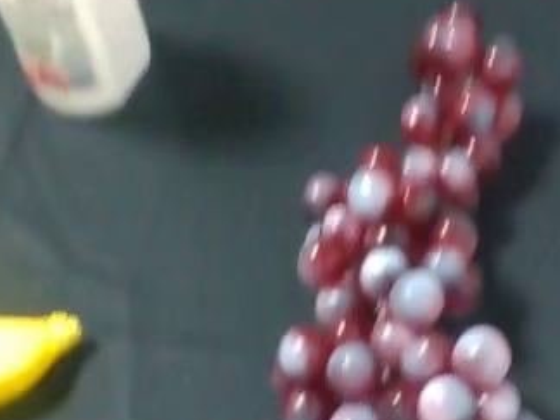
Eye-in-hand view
Question: Give me the range from the camera to the grapes at 417,298.
Answer: 0.366 m

Question: Quick sanity check: the surface at 275,256 more than 1 m out from the camera? True or false?
Answer: false

Question: Where along the depth axis is the surface at 80,40, counting from the camera?
Answer: 0.466 m

Question: Could you estimate how far the surface at 396,275 is from the camera?
Answer: 0.379 m

Question: closer one? the surface at 101,374 / the surface at 89,127
Answer: the surface at 101,374

Question: Camera-to-surface at 76,4 range?
Answer: 0.451 m

Question: what is distance of the surface at 227,339 to the camera
Answer: 0.435 m

Question: Roughly how far is the surface at 89,127 from the surface at 80,40 in the actual scene?
Answer: 0.052 m

